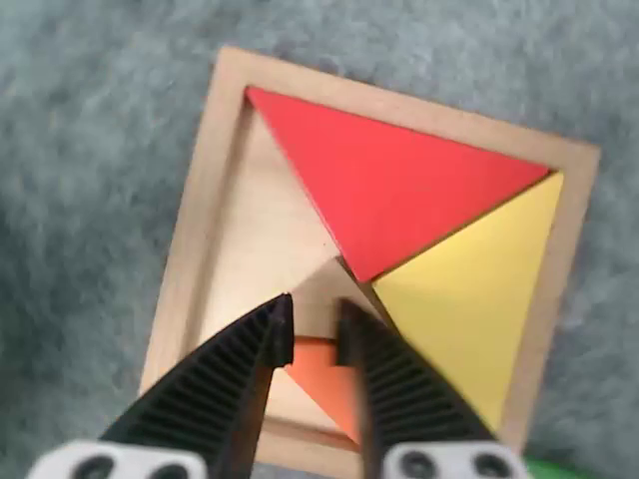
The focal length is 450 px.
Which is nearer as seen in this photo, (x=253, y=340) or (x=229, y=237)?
(x=253, y=340)

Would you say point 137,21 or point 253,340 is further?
point 137,21

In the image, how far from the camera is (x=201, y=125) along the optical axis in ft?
0.459

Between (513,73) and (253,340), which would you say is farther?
(513,73)

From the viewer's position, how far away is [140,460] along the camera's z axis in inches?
2.82

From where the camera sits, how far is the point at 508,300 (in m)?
0.140

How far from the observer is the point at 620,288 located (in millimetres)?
146

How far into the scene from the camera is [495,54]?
0.144 m

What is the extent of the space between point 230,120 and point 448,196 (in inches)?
2.79

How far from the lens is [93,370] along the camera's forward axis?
146 mm

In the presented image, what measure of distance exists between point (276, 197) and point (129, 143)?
4.9cm

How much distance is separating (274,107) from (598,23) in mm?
107

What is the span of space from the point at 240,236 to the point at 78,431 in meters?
0.081

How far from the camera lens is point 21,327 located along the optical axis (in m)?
0.144

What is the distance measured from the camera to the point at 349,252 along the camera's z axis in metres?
0.139

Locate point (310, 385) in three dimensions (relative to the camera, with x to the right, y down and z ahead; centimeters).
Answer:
(-0.1, 4.6, 13.8)

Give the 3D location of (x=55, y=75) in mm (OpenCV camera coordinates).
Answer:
(-80, -49, 141)

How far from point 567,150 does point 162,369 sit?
0.141m

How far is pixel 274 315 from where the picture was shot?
0.372 feet

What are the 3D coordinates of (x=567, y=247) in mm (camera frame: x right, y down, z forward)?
(77, 4, 139)

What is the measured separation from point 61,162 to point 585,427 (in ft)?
0.618
